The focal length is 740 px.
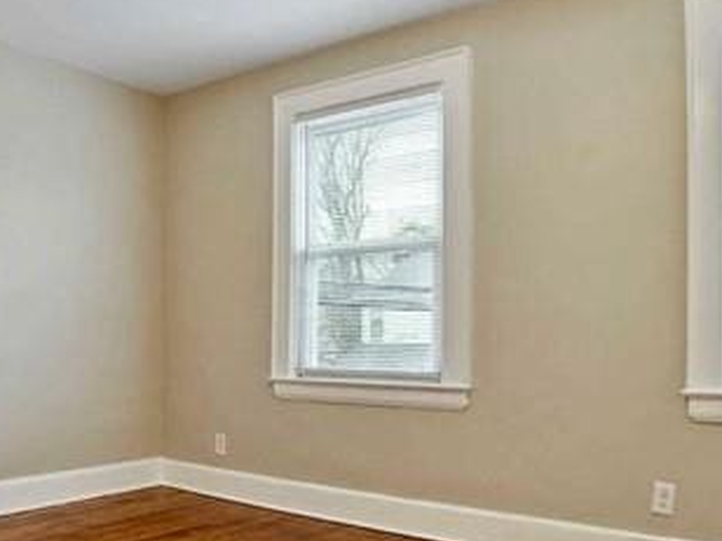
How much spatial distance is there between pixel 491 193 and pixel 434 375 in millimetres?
911

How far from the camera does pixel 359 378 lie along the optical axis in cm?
388

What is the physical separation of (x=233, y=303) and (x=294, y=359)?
1.90 ft

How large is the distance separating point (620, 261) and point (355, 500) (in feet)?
5.79

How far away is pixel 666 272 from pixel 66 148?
325cm

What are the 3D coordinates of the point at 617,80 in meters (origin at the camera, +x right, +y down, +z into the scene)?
(1.06, -0.78, 3.24)

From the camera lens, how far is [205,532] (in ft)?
11.4

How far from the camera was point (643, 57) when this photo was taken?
10.5 ft

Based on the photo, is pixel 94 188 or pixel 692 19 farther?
pixel 94 188

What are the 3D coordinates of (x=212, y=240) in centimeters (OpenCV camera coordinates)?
(-94, -18, 457)

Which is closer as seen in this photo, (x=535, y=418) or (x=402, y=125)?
(x=535, y=418)

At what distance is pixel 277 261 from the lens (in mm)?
4250

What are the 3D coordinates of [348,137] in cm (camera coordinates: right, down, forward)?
(-8, -72, 412)

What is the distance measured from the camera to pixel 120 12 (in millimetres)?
3630

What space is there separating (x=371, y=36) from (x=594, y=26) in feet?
3.77

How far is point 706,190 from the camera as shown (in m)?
2.97

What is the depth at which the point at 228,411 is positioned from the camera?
437cm

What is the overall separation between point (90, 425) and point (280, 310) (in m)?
1.35

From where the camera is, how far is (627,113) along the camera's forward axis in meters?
3.20

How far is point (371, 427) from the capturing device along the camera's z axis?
379 centimetres

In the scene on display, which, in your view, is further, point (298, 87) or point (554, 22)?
point (298, 87)
